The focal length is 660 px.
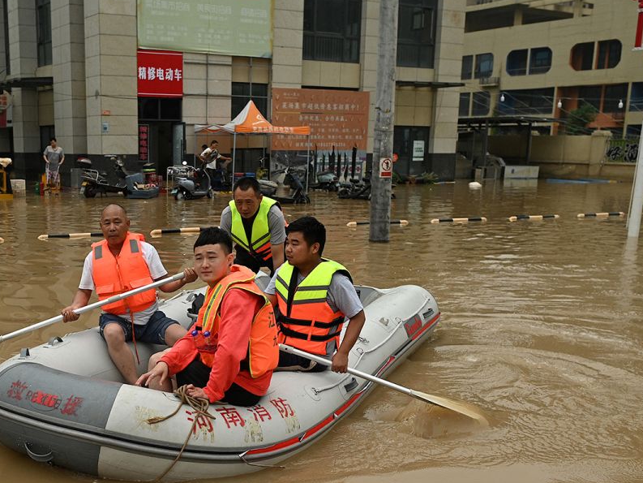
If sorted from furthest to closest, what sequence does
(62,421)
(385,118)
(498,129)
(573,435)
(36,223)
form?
(498,129)
(36,223)
(385,118)
(573,435)
(62,421)

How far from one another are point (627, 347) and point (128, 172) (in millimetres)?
15494

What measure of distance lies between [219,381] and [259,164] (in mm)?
17823

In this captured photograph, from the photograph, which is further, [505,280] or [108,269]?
[505,280]

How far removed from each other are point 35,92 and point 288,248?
2111 centimetres

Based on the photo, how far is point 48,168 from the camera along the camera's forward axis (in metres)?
17.7

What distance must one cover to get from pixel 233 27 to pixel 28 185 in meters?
8.38

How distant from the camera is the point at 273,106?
20.6m

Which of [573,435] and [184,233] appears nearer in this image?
[573,435]

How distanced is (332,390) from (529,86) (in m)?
44.8

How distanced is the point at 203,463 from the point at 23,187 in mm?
16131

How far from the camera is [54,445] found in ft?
11.0

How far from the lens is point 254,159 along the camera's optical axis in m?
21.0

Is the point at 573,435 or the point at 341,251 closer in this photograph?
the point at 573,435

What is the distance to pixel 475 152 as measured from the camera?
30062 mm

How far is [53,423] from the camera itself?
3341 millimetres

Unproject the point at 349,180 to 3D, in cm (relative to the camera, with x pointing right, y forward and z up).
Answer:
(83, 1994, 183)

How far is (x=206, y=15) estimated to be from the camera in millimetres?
19085

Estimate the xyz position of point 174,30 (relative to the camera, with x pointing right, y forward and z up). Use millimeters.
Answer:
(-4177, 18691, 5997)

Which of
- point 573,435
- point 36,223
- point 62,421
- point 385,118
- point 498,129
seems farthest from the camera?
point 498,129

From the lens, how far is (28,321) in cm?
605

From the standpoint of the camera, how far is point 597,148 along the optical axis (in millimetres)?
30153

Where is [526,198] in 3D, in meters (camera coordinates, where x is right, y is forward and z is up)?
(6.03, 19.62, 1.27)
